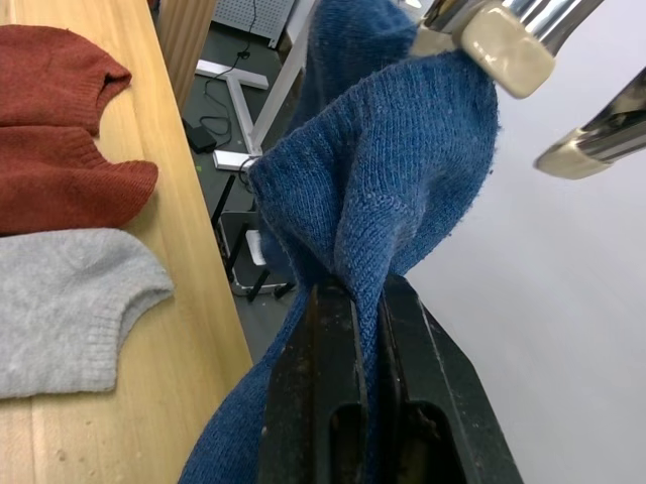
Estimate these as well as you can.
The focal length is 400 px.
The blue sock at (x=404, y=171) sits 3 in from the camera.
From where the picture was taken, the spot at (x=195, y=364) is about 9 in away.
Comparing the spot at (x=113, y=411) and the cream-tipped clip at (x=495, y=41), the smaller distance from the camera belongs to the cream-tipped clip at (x=495, y=41).
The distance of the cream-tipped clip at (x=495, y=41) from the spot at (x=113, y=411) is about 8 in.
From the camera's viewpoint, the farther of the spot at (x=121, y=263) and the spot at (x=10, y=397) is the spot at (x=121, y=263).
